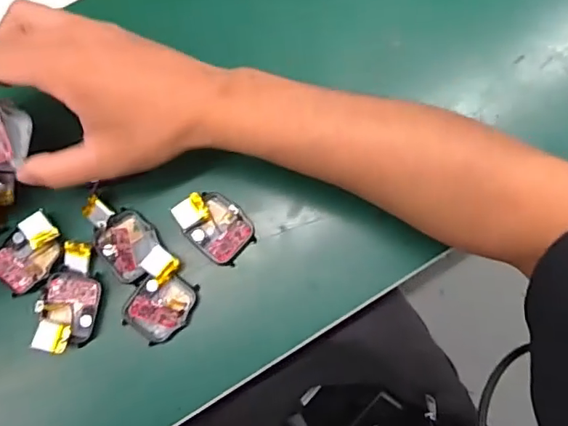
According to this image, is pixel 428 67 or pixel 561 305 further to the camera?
pixel 428 67

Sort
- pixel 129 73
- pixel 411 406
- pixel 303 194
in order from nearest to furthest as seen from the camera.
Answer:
pixel 129 73 → pixel 303 194 → pixel 411 406

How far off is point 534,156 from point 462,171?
0.04 m

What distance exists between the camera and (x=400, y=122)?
307 millimetres

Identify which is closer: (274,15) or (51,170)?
(51,170)

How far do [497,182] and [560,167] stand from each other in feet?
0.12

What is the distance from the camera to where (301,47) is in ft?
1.33

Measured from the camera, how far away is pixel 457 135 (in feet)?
1.00

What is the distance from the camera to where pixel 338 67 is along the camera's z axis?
40.3 centimetres

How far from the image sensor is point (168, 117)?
0.959 feet

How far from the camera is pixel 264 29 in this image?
0.40 meters

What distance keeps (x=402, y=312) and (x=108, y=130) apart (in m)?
0.41

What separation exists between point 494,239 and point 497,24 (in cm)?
19.1

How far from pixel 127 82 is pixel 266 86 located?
7.8 cm

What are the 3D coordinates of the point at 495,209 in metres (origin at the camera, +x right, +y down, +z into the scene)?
(0.122, -0.002, 0.305)

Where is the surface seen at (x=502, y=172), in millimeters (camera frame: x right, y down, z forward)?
(124, -23, 298)

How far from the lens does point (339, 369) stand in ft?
1.71

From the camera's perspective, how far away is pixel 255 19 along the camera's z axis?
0.40m

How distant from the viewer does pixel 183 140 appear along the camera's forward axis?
0.991 feet

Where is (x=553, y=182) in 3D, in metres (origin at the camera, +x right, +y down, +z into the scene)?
(0.151, -0.017, 0.296)

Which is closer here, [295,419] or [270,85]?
[270,85]

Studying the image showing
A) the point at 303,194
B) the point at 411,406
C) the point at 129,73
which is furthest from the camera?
the point at 411,406

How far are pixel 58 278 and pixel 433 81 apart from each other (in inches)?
11.90
